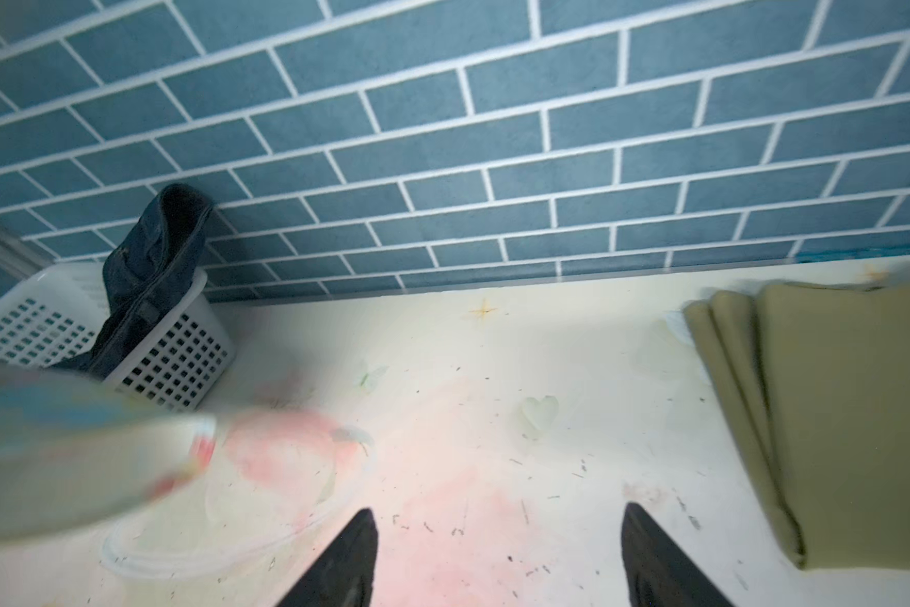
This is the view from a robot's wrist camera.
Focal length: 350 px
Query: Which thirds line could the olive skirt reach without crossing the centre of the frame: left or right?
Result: right
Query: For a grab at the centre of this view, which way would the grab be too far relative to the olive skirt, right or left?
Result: left
